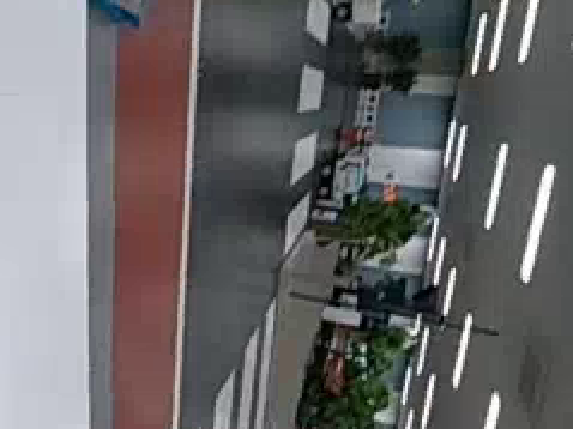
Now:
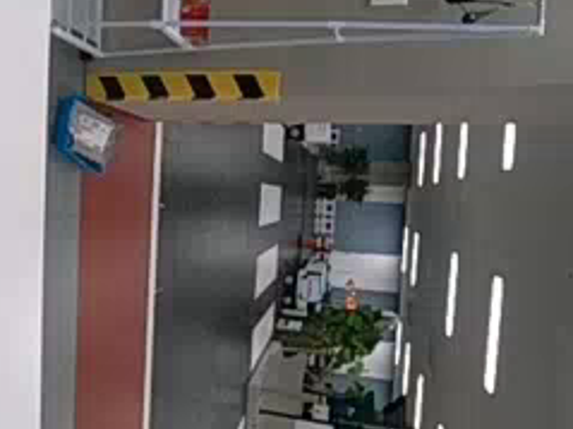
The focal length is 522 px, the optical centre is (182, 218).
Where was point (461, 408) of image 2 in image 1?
[492, 297]
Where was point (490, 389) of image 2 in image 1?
[525, 278]
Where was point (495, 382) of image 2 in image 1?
[532, 271]
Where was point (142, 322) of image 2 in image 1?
[179, 196]
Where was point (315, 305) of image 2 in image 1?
[351, 197]
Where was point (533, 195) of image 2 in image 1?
out of view
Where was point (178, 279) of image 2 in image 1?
[215, 156]
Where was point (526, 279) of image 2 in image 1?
out of view
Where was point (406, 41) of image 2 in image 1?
out of view
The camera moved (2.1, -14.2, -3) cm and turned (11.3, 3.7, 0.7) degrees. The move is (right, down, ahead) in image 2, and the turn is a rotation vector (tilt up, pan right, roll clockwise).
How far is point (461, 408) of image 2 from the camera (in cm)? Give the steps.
Match in image 1: (492, 297)
Lens distortion: small
Without the rotation = (492, 297) rotated by (-11.3, -3.7, -0.7) degrees = (463, 398)
Disparity in y = 398 − 408 = -10 px
Pixels from centre = 398 − 218 = 180 px
Depth = (focal length × move down − pixels from centre × move ahead) ÷ disparity = (522 × (-14.2) − 180 × (-3)) ÷ (-10) = (-7412.4 − (-540)) ÷ (-10) = -6872.4 ÷ (-10) = 687.2 cm
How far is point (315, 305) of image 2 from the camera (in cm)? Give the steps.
Match in image 1: (351, 197)
Lens distortion: small
Without the rotation = (351, 197) rotated by (-11.3, -3.7, -0.7) degrees = (316, 298)
Disparity in y = 298 − 305 = -7 px, too small to triangulate
Depth ≈ 961.4 cm
